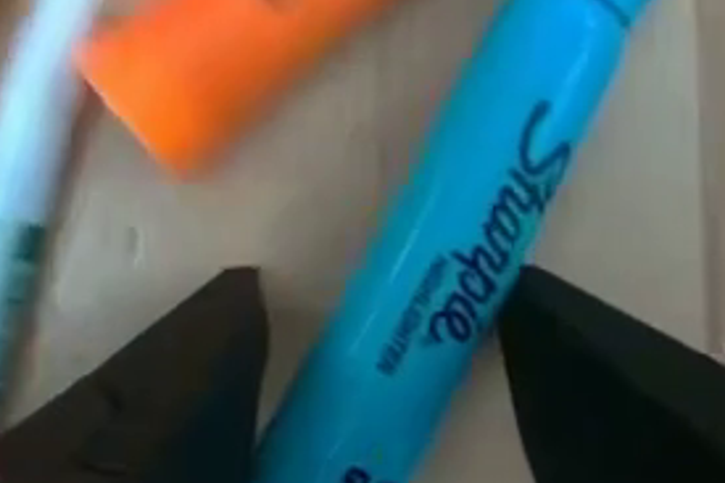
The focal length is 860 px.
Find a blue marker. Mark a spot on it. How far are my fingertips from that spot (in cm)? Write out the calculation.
Where the fingertips would meet: pixel (388, 310), depth ≈ 11.0 cm
Blue marker: pixel (383, 373), depth ≈ 9.1 cm
Forward = object depth − fingertip depth = 9.1 − 11.0 = -1.9 cm
Right of the fingertips ≈ -0.2 cm
Down from the fingertips ≈ 0.3 cm
Distance = √(forward² + right² + down²) = √((-1.9)² + (-0.2)² + 0.3²) = 1.9 cm
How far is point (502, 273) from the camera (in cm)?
9.4
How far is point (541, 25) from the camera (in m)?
0.10
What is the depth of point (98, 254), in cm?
10.5
